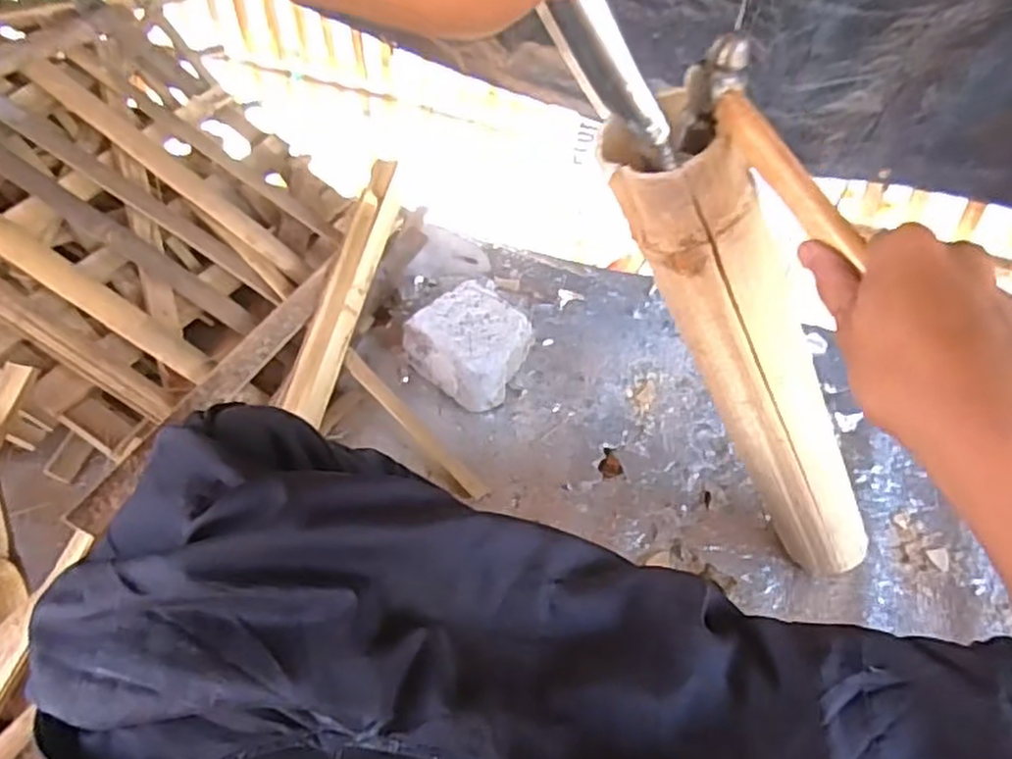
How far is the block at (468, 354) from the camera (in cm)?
88.7
